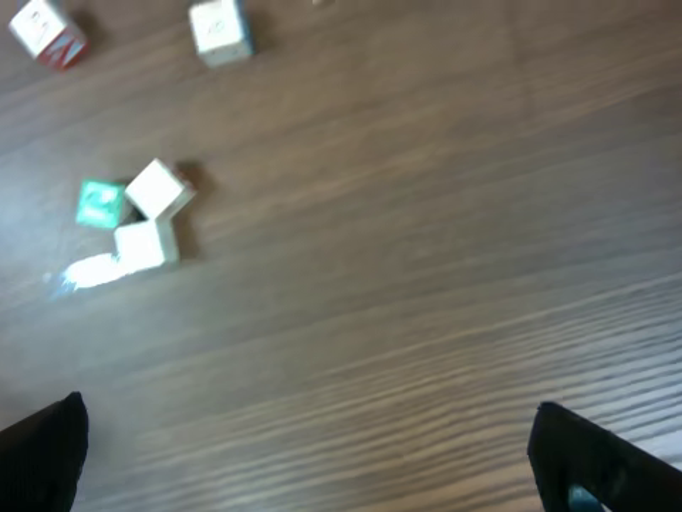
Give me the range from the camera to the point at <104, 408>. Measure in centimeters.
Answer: approx. 34.1 cm
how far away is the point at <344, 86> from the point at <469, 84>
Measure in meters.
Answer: approx. 0.085 m
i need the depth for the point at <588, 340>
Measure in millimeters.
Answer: approx. 329 mm
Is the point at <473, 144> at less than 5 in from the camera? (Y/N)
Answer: N
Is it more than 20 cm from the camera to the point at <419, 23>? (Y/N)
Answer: Y
